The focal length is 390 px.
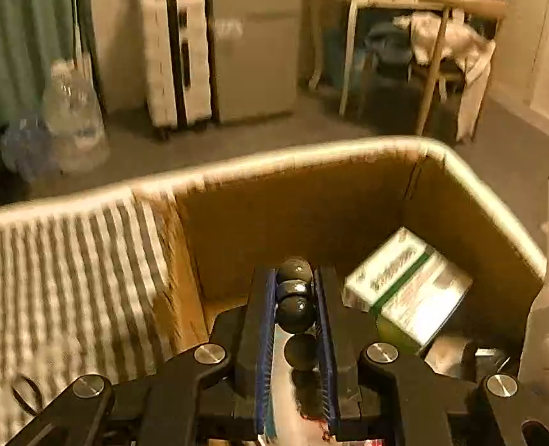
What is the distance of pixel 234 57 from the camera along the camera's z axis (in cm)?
153.0

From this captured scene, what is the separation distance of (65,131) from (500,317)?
4.903 ft

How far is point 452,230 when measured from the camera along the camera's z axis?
30.9 centimetres

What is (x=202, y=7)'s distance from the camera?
1.337 meters

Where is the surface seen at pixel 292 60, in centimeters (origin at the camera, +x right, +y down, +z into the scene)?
(7.9, -72.7, 166.3)

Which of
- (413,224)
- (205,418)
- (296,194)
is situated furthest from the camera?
(413,224)

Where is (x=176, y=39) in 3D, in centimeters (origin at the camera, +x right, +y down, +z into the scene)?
(-39.0, -70.1, 138.1)

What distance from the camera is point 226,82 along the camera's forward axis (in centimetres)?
160.2

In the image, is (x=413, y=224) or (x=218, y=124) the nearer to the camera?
(x=413, y=224)

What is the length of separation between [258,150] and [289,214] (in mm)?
1328

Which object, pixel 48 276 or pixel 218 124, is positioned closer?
pixel 48 276

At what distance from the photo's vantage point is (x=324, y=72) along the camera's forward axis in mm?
2010

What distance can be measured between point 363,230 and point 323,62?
5.957 feet

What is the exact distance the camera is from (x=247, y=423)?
6.6 cm

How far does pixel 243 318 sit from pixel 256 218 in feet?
0.662

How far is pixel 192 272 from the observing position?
1.015ft

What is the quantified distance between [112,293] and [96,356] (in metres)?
0.070

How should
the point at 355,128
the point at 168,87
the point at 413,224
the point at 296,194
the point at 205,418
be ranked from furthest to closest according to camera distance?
the point at 355,128 → the point at 168,87 → the point at 413,224 → the point at 296,194 → the point at 205,418

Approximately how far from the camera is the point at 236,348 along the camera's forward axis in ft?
0.288

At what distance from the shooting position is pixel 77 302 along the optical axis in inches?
14.44

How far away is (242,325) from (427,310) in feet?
0.700

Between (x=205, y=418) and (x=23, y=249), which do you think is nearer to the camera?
(x=205, y=418)

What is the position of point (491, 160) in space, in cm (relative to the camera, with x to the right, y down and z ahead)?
(98.9, -26.6, 158.5)
